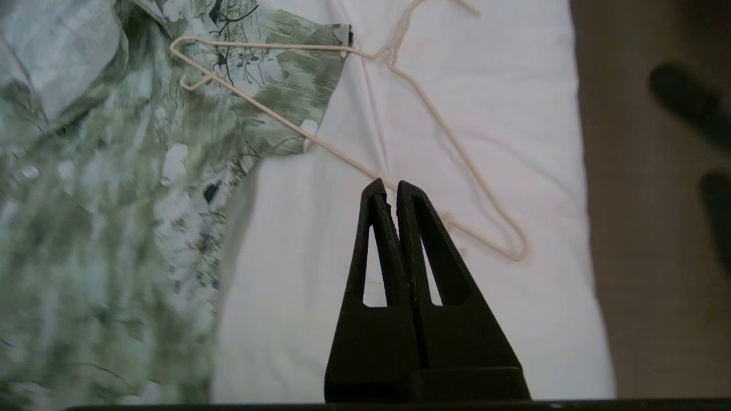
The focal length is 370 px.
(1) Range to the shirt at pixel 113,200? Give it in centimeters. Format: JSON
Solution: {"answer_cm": 34.2}
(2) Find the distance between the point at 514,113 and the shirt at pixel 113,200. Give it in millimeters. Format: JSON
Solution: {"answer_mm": 380}
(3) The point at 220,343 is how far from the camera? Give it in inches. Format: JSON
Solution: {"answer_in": 11.8}
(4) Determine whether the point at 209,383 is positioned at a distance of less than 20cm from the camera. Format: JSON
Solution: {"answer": false}
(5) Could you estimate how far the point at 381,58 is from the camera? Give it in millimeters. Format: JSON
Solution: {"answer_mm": 363}
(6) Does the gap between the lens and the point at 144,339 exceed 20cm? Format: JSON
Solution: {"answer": true}
